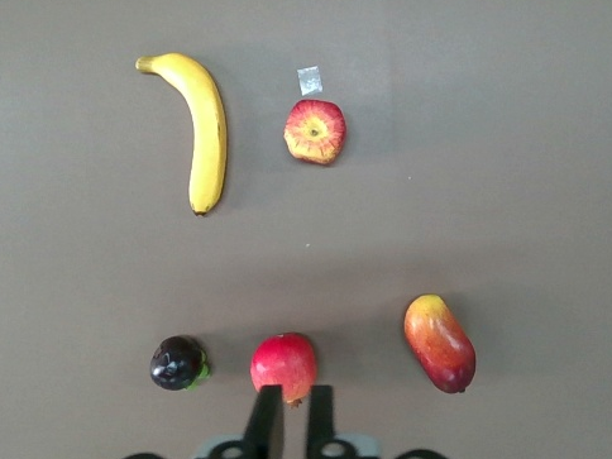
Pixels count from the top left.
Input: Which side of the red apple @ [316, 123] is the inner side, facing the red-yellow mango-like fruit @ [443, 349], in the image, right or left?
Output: right
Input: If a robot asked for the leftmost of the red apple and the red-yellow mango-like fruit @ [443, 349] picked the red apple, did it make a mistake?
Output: no
